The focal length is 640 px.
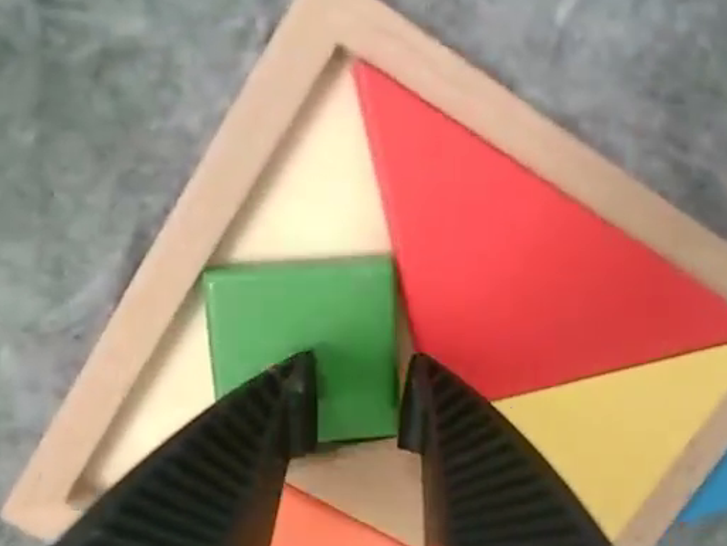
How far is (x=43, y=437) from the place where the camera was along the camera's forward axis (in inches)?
5.22

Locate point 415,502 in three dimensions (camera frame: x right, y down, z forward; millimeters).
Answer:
(11, 48, 135)

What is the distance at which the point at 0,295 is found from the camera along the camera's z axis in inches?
4.96

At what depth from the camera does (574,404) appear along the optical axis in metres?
0.131

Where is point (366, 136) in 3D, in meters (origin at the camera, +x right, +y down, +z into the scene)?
(0.001, -0.026, 0.122)

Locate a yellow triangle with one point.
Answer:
(607, 421)

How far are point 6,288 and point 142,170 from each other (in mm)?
36

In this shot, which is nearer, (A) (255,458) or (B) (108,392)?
(A) (255,458)

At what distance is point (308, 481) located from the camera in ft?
0.433

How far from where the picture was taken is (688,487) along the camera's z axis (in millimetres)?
137

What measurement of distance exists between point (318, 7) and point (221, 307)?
0.056 meters

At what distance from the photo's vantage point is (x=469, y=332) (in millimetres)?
126

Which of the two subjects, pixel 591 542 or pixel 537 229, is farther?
pixel 537 229

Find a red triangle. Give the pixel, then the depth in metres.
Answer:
(508, 246), 0.123 metres

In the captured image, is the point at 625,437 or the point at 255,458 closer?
the point at 255,458

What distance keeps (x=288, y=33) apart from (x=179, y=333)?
0.061 meters

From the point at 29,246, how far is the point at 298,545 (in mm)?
81

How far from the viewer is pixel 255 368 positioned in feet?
0.405

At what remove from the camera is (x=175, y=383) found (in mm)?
130

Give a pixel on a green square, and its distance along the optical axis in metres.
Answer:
(302,322), 0.122 metres
